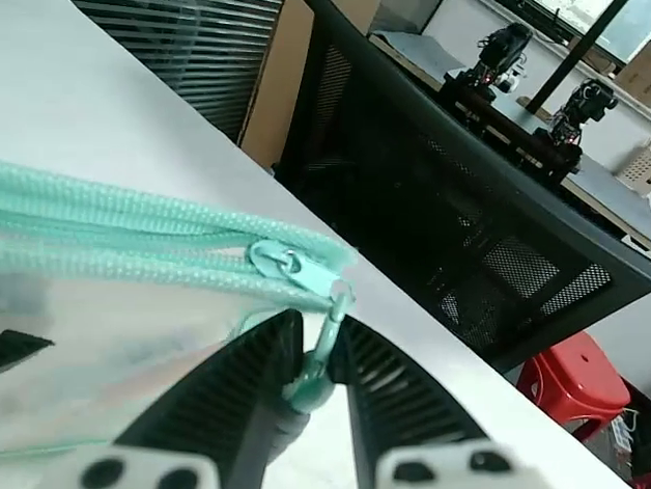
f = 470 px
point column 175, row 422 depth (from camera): 9.0 centimeters
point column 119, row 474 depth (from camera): 7.4 centimeters
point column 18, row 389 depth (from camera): 27.3 centimeters
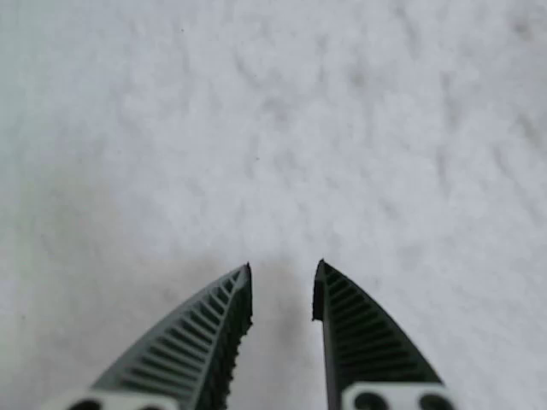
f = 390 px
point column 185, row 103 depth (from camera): 15.9 centimeters
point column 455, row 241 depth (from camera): 13.5 centimeters
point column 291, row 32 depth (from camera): 15.5 centimeters
